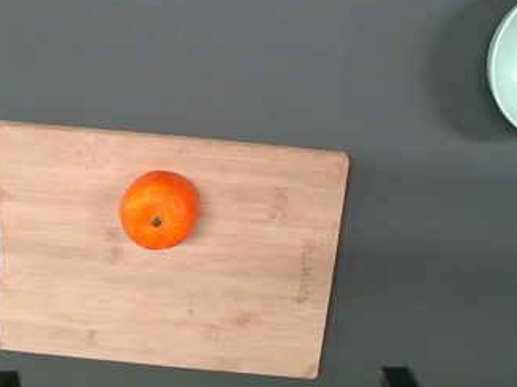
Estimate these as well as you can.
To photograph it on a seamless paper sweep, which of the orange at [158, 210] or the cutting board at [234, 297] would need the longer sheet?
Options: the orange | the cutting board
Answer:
the cutting board
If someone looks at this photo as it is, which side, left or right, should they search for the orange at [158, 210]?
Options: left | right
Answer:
left
